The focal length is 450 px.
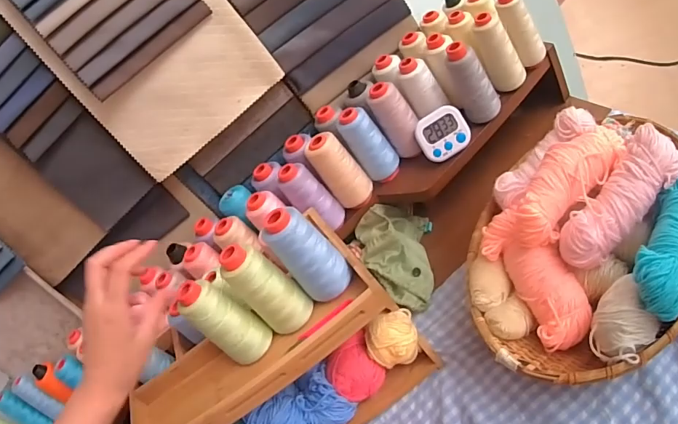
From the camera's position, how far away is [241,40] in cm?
52.7

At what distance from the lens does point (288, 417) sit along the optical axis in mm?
465

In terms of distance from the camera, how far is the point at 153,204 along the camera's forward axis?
592mm

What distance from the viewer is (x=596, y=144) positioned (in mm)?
407

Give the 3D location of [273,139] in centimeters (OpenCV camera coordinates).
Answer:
(-9.3, -10.5, 63.6)

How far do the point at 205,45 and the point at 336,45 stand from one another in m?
0.189

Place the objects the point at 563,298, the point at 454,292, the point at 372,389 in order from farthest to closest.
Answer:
the point at 454,292 → the point at 372,389 → the point at 563,298

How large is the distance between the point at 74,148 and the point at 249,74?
0.808 ft

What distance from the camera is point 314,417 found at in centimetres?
46.7

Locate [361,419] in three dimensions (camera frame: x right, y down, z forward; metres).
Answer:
(0.038, 0.241, 0.485)

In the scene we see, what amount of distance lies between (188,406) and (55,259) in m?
0.298

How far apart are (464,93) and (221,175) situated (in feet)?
1.178

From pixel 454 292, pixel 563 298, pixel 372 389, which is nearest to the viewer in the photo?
pixel 563 298

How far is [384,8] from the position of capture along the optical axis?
60.5 cm

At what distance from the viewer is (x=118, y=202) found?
1.783ft

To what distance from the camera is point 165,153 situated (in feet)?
1.756

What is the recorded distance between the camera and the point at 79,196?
1.691ft

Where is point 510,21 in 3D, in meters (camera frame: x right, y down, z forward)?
(0.246, -0.242, 0.536)

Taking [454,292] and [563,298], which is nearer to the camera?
[563,298]

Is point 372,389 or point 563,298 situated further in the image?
point 372,389

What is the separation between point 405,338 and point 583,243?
0.209 meters

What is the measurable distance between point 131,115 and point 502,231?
446 millimetres
